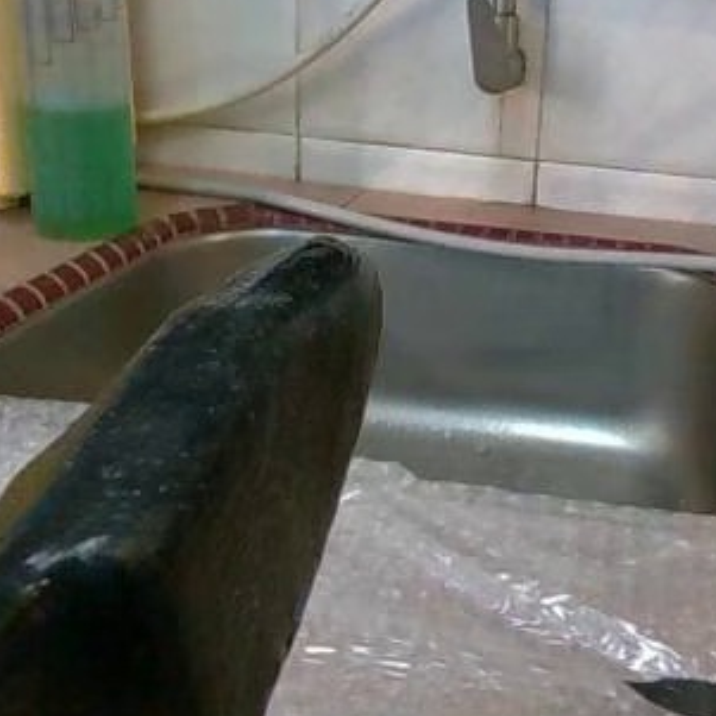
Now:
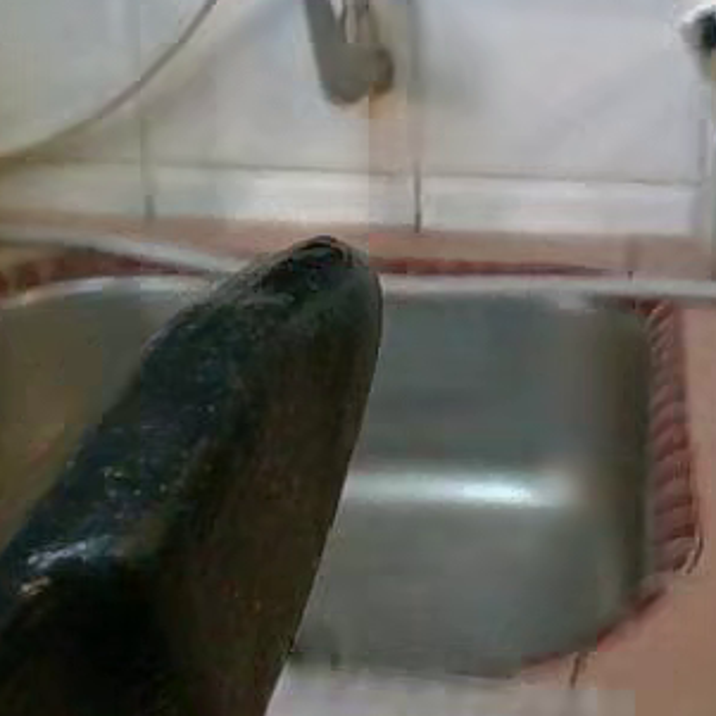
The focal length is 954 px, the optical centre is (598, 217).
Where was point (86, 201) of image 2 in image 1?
[244, 163]
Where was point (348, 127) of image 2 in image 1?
[481, 115]
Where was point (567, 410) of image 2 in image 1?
[663, 369]
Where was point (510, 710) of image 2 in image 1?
[709, 532]
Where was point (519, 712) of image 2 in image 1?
[715, 534]
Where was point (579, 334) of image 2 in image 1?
[680, 303]
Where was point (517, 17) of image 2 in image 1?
[637, 30]
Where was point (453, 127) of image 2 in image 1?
[572, 120]
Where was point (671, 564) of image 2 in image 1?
out of view
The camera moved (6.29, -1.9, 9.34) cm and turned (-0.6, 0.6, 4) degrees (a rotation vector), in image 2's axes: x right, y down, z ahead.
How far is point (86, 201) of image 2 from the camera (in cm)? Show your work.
Match in image 1: (244, 163)
Lens distortion: small
Without the rotation = (244, 163) rotated by (0.6, -0.6, -4) degrees = (229, 178)
Disparity in x = 229 - 86 = 143 px
Pixels from centre = 229 - 598 = -369 px
Depth = (focal length × move right - pixels from centre × move ahead) / disparity = (954 × 6.29 - (-369) × 9.34) / 143 = (6000.66 - (-3446.46)) / 143 = 9447.12 / 143 = 66.1 cm
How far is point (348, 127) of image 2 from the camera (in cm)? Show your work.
Match in image 1: (481, 115)
Lens distortion: small
Without the rotation = (481, 115) rotated by (0.6, -0.6, -4) degrees = (464, 114)
Disparity in x = 464 - 348 = 116 px
Pixels from centre = 464 - 598 = -134 px
Depth = (focal length × move right - pixels from centre × move ahead) / disparity = (954 × 6.29 - (-134) × 9.34) / 116 = (6000.66 - (-1251.56)) / 116 = 7252.22 / 116 = 62.5 cm
